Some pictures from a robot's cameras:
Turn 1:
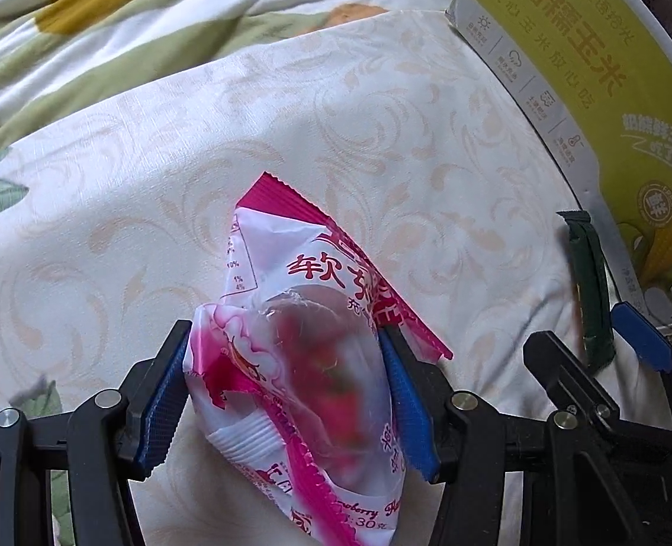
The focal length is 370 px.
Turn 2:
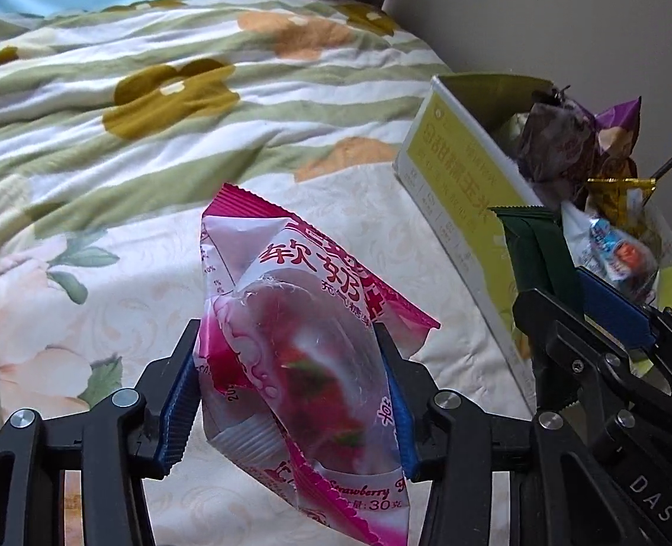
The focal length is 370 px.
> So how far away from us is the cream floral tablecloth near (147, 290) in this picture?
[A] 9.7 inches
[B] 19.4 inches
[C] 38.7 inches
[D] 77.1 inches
[A]
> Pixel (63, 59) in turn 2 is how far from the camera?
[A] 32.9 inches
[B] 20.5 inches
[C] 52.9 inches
[B]
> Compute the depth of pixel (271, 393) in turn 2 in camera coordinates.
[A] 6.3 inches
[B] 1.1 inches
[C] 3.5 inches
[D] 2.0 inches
[C]
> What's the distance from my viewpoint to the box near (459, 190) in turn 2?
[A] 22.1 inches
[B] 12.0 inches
[B]
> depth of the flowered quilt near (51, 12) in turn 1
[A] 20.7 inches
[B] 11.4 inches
[B]
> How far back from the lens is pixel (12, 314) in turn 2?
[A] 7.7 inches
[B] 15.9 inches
[A]
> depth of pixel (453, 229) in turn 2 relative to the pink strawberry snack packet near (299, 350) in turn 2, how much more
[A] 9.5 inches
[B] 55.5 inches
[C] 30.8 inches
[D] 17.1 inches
[A]
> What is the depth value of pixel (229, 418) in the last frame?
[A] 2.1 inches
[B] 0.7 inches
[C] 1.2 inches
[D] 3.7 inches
[D]
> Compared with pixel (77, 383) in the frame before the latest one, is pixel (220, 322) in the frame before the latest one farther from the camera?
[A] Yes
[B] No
[B]
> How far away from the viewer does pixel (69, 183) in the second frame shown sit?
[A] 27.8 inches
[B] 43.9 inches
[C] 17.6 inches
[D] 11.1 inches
[C]
